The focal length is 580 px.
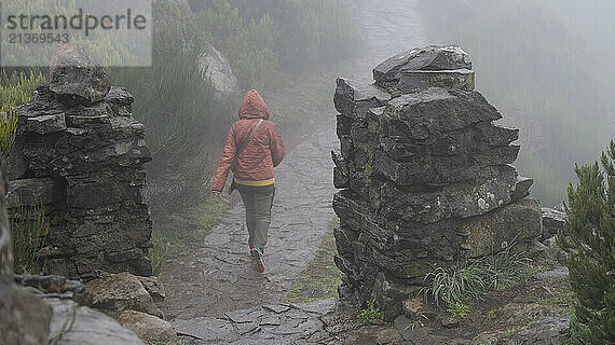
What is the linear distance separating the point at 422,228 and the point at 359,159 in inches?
41.2

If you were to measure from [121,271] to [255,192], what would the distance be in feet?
10.9

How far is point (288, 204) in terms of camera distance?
1136 cm

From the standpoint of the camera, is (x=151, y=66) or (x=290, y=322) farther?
(x=151, y=66)

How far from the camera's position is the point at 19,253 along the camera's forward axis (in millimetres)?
3759

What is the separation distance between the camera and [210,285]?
7.83 m

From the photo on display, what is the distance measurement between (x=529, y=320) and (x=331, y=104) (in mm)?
14031

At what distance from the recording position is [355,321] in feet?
19.4

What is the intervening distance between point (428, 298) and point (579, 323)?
1.67 metres

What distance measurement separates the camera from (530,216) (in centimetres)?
586

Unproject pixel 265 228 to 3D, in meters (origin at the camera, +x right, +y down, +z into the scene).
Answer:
(-0.59, 0.79, 8.32)

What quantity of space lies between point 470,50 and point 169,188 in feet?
51.4

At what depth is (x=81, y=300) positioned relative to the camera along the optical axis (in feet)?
6.15

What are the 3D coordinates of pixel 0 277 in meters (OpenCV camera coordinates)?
(-0.78, 0.27, 1.49)

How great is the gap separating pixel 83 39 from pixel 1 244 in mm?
10155

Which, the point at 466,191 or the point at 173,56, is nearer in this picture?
the point at 466,191

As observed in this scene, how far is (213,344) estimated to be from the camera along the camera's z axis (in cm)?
555

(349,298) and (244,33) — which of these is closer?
(349,298)

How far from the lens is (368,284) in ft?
19.9

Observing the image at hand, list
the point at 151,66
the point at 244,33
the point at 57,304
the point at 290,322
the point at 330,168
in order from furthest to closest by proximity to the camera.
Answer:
the point at 244,33, the point at 330,168, the point at 151,66, the point at 290,322, the point at 57,304

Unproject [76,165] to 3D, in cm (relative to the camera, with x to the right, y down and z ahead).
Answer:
(-187, -6, 472)

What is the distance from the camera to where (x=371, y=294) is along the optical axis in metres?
5.93

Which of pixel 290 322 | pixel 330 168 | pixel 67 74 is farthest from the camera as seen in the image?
pixel 330 168
